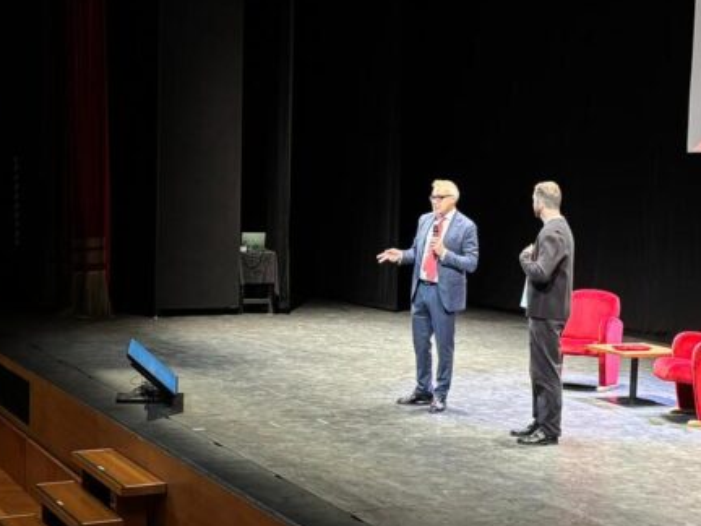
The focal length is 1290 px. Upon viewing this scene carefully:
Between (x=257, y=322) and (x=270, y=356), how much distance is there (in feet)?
6.49

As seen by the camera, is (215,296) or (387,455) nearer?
(387,455)

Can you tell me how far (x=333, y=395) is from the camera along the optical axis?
7.11m

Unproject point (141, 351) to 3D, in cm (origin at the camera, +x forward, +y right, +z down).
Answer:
(669, -108, 46)

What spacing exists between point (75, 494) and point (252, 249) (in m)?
5.54

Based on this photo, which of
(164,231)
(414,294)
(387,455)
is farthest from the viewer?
(164,231)

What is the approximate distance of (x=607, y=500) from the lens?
4960mm

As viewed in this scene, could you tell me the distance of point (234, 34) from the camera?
1094 cm

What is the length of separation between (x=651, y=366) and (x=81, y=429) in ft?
13.6

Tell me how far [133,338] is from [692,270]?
4.21m

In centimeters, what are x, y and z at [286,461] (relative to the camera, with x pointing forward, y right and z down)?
(538, -27, 84)

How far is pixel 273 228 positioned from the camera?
1142cm

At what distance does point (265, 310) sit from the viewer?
443 inches

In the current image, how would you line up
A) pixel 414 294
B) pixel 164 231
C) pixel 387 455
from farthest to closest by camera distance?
pixel 164 231 → pixel 414 294 → pixel 387 455

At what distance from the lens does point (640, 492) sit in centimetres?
512

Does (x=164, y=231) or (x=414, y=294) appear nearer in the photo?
(x=414, y=294)

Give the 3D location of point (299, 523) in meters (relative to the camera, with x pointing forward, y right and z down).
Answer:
(4.36, -0.17, 0.89)

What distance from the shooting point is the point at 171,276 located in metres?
10.9

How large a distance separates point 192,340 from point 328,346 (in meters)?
1.00

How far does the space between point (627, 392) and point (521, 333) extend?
2.61 meters

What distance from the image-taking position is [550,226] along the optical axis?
19.9 feet

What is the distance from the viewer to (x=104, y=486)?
5783 millimetres
